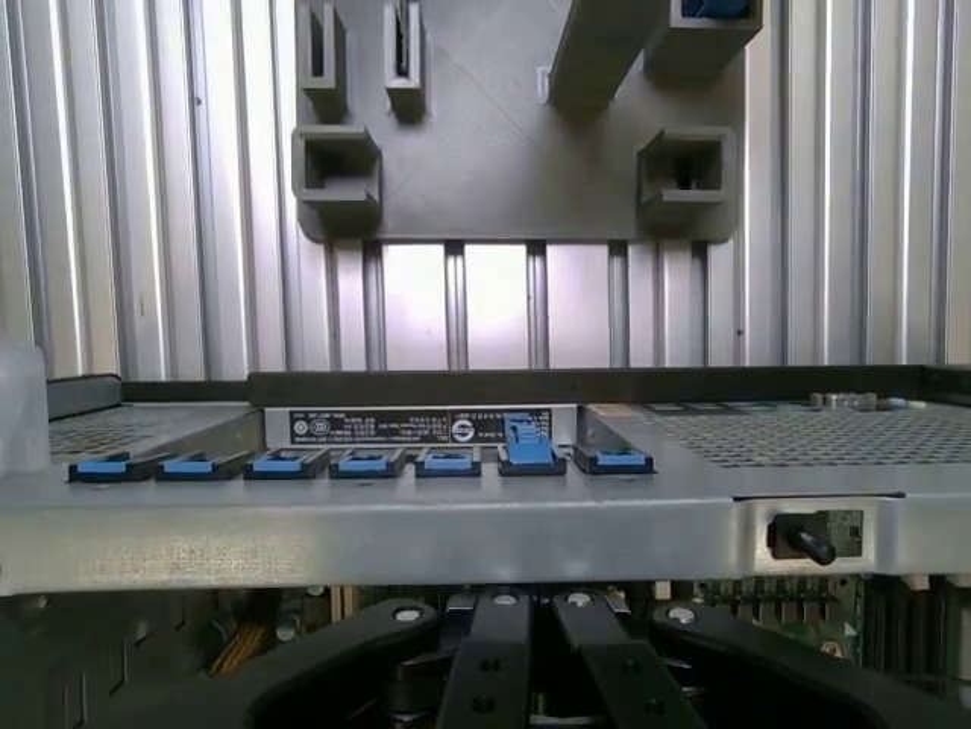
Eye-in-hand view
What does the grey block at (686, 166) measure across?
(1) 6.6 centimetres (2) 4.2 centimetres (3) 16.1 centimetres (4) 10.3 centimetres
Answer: 2
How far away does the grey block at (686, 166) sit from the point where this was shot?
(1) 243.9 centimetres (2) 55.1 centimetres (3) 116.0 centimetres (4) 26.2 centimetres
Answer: 4
